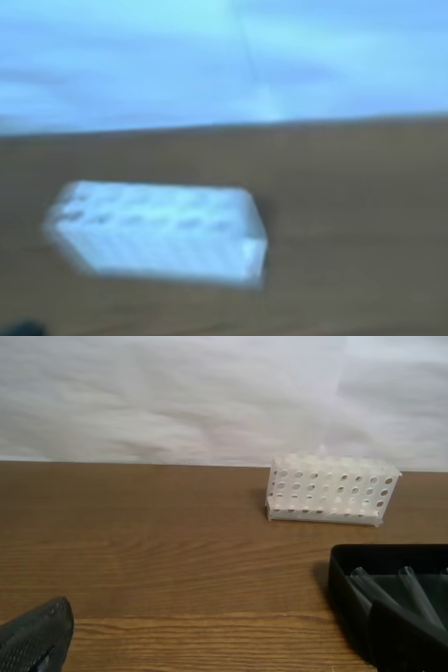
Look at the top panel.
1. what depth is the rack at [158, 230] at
0.541 m
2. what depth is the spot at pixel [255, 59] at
0.632 m
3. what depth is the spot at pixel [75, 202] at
0.581 m
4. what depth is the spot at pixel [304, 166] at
0.647 m
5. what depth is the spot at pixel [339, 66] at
0.619 m
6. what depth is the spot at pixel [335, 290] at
0.542 m
